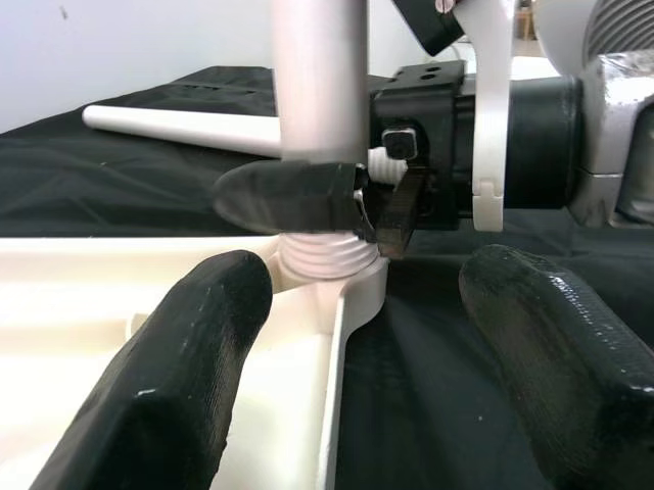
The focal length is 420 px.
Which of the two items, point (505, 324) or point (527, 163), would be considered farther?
point (527, 163)

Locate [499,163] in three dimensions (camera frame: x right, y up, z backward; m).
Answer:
(0.054, 0.026, -0.133)

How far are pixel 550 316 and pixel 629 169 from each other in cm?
8.4

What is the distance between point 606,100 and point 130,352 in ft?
0.44

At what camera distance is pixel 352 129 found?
151 mm

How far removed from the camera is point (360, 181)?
0.14m

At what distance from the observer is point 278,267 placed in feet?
0.63

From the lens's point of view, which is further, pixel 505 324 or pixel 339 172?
pixel 339 172

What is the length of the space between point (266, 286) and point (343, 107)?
3.12 inches

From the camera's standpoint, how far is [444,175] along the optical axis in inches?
5.81

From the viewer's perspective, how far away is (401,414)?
162mm

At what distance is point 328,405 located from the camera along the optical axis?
13.9 centimetres

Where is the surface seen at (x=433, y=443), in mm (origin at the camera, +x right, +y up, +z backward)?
(38, -74, -151)

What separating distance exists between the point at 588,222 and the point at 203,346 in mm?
132

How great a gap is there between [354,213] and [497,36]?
0.220 ft

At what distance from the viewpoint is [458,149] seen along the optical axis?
14.0cm

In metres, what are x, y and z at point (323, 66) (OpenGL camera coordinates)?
(-0.003, 0.061, -0.143)

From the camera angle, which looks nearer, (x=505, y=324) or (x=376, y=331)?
(x=505, y=324)

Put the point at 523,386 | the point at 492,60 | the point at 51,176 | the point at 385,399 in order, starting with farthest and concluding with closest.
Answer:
1. the point at 51,176
2. the point at 385,399
3. the point at 492,60
4. the point at 523,386

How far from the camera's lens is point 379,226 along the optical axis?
0.14m

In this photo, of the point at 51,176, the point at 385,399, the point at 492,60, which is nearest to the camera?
the point at 492,60

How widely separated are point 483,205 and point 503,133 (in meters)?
0.03

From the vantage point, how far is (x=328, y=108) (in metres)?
0.15
